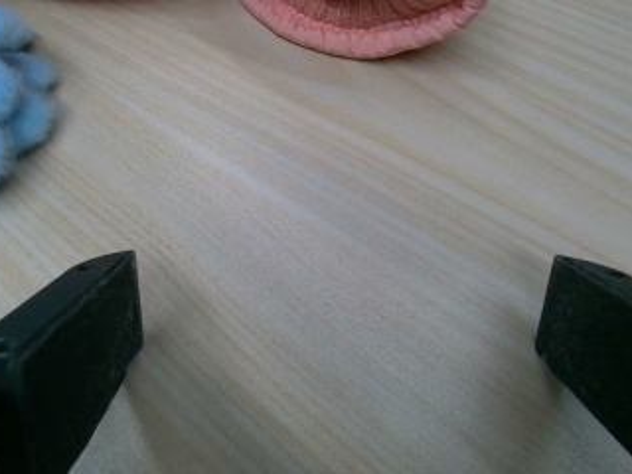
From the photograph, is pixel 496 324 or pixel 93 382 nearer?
pixel 93 382

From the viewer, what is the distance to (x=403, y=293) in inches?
4.14

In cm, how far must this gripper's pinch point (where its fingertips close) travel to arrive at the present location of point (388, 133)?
4.4

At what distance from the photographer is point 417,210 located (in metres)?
0.116

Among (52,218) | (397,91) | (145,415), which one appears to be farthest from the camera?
(397,91)

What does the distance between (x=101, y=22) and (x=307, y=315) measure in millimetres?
128

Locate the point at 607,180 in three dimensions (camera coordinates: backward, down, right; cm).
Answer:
(-12.4, -1.6, 8.2)

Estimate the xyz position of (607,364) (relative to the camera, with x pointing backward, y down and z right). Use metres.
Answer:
(-0.072, 0.021, 0.047)

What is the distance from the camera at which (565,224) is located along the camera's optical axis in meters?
0.116

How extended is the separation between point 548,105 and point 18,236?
15.7 centimetres

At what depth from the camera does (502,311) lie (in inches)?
4.10

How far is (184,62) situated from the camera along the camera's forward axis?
139 mm

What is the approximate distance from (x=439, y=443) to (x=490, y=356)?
2.3cm

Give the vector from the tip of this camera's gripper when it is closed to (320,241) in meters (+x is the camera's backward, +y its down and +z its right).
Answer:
(0.002, -0.005, -0.002)

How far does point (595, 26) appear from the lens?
0.155 meters

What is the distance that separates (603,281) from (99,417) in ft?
0.284

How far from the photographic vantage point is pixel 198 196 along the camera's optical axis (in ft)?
0.378

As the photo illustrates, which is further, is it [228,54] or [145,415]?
[228,54]

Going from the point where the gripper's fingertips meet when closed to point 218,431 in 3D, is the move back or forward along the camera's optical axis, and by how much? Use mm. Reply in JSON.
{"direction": "back", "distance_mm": 24}

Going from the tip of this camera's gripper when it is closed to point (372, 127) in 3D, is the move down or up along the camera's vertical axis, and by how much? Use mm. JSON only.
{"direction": "up", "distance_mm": 39}

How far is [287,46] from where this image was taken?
144 millimetres

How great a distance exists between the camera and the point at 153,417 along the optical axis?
0.090m

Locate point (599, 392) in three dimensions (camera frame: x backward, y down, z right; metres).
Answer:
(-0.074, 0.026, 0.047)

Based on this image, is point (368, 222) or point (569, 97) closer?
point (368, 222)

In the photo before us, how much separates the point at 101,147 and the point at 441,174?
0.321ft

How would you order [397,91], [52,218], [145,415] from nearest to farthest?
[145,415] → [52,218] → [397,91]

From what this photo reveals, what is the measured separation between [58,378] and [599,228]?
0.417 ft
